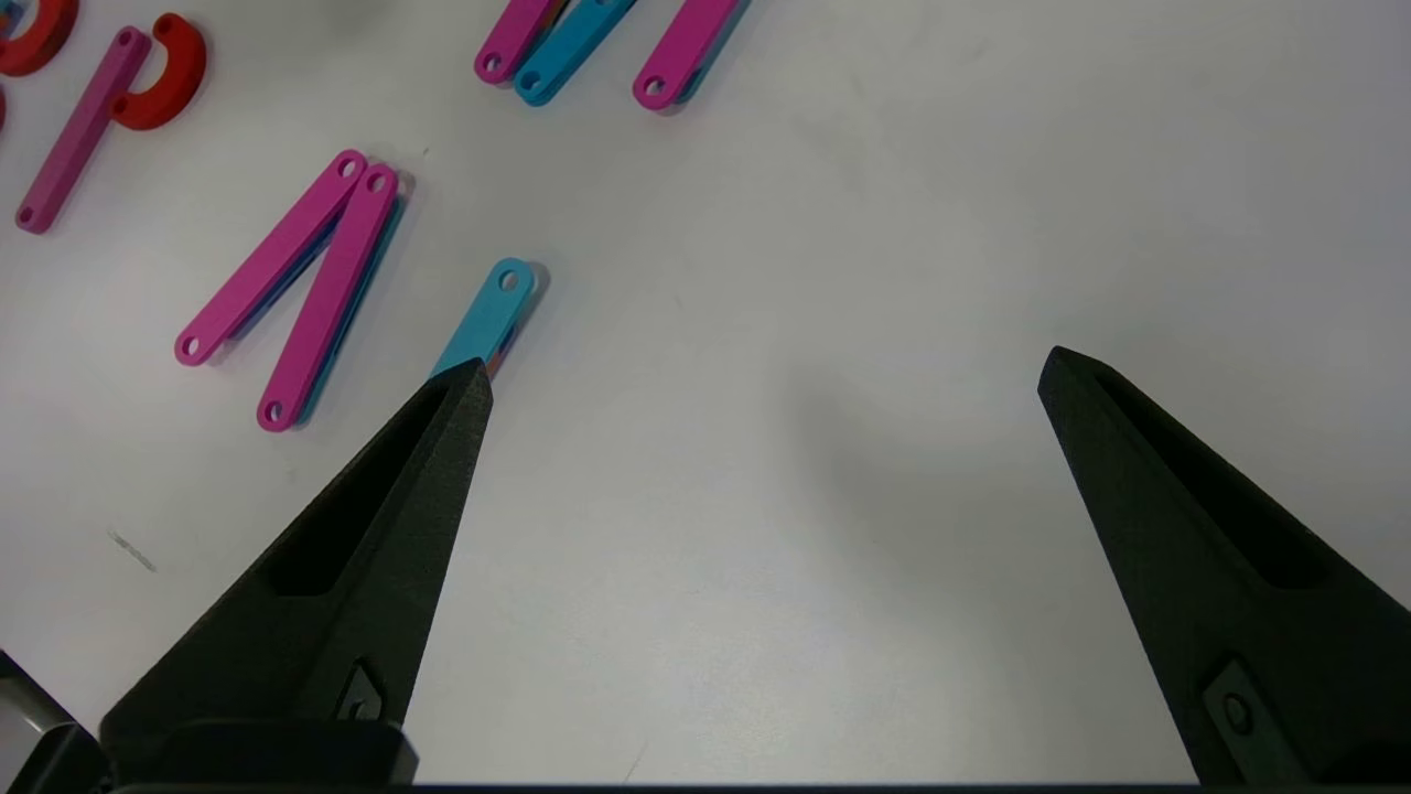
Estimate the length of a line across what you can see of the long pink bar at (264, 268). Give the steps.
Physical size ≈ 13.0 cm
Opposite edges: (182, 362), (363, 156)
Size in the image = √((363 − 182)² + (362 − 156)²) = 274 px
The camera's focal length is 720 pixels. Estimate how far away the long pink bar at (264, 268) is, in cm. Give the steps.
Distance = focal length × physical size ÷ size in the image = 720 × 13.0 ÷ 274 = 34.2 cm
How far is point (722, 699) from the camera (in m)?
0.249
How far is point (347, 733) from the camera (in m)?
0.064
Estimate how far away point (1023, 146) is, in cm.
26.4
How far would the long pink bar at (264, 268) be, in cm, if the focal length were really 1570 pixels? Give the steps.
Distance = focal length × physical size ÷ size in the image = 1570 × 13.0 ÷ 274 = 74.5 cm
